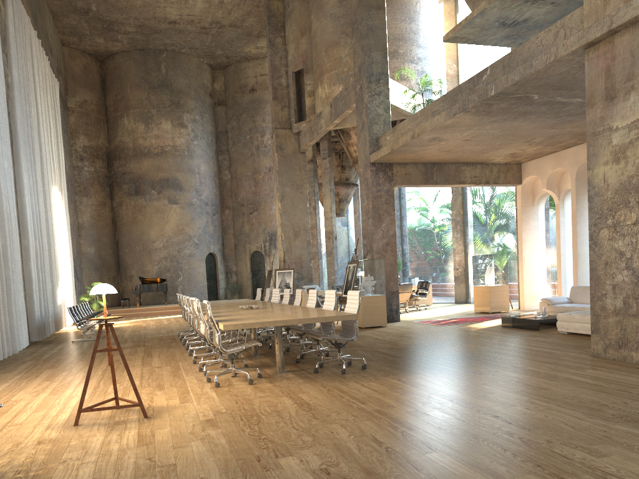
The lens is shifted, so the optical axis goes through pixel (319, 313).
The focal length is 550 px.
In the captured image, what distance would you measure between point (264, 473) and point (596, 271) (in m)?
5.35

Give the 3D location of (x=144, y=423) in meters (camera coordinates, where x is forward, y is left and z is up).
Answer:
(4.97, 1.59, -0.99)

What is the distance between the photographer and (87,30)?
2197 centimetres

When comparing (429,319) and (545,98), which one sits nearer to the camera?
(545,98)

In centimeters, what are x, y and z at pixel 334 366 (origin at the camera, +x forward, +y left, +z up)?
(746, -20, -72)

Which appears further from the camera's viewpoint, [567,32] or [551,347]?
[551,347]

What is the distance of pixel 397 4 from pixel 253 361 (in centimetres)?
1278

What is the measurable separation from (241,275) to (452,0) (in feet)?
49.0

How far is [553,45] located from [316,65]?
11.3 meters

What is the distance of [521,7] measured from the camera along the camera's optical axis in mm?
10548

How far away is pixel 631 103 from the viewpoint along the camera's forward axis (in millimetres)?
6248

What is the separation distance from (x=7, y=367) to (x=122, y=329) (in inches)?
264

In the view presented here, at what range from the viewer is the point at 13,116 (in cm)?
1255

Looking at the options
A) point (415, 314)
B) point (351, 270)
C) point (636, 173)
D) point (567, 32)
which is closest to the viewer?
point (636, 173)

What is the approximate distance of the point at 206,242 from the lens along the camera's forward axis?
25.6 meters

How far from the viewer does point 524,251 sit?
47.7ft

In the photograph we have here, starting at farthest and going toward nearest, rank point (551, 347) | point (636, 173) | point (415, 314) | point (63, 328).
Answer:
point (63, 328)
point (415, 314)
point (551, 347)
point (636, 173)

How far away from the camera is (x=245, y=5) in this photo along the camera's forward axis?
20.7 m

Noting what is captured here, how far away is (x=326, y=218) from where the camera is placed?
19.3 meters

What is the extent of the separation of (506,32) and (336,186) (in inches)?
427

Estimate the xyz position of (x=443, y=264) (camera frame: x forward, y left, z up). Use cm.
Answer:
(3860, -872, 344)

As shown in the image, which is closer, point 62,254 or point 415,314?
point 415,314

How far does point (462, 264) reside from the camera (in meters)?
18.8
